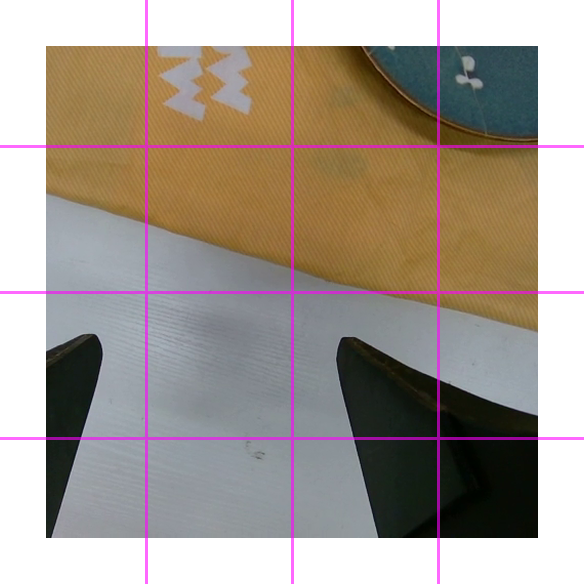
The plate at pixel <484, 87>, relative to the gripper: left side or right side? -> Right.
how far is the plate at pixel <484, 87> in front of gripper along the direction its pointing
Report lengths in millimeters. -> 145 mm.
